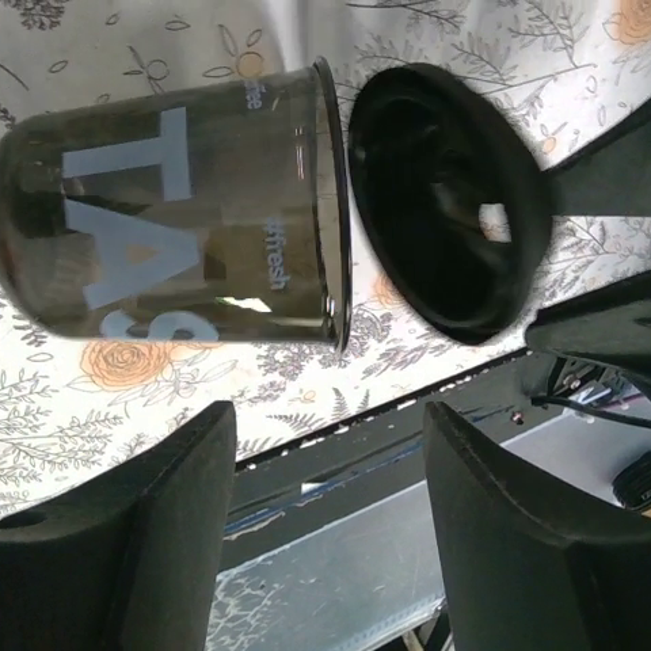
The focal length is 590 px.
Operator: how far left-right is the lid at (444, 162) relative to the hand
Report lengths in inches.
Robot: Right by 1.3 in
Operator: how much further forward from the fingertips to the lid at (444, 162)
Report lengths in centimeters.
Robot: 6.5 cm
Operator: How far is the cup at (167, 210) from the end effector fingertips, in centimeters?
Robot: 6.2 cm
